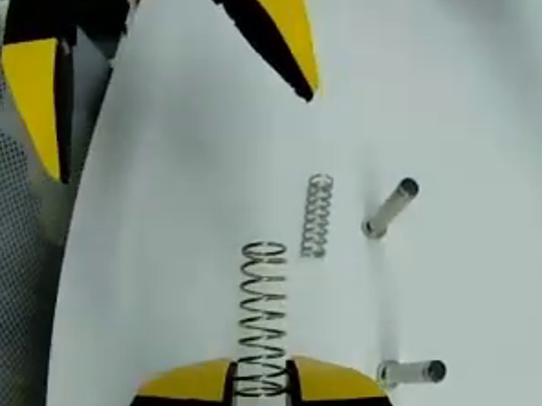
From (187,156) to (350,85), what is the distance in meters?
0.144

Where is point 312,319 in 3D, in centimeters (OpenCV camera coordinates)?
(2.4, 6.7, 21.9)

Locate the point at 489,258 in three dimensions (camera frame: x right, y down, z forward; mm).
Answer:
(157, 40, 246)

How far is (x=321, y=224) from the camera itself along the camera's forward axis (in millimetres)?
243

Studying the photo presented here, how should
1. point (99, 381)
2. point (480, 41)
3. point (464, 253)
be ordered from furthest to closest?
point (480, 41) > point (464, 253) > point (99, 381)

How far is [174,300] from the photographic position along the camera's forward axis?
0.215 m

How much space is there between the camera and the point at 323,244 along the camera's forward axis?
238 millimetres

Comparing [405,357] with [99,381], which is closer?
[99,381]

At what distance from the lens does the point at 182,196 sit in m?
0.244

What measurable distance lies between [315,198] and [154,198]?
104mm

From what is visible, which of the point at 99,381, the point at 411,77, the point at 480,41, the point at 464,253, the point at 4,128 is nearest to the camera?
the point at 99,381

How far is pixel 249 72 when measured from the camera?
11.66 inches

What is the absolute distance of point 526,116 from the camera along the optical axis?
1.032 ft

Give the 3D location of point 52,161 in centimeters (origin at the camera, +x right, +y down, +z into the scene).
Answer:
(-6.9, -1.3, 11.0)

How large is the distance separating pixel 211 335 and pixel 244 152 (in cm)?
12.3

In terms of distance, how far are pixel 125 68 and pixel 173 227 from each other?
0.148m

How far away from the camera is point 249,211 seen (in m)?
0.244

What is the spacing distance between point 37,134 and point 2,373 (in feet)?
0.596

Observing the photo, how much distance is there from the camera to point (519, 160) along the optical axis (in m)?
0.289

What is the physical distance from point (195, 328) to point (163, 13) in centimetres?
27.8

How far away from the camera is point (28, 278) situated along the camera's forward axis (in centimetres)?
22.5

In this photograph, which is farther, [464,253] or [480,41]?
[480,41]

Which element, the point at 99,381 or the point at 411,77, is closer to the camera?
the point at 99,381
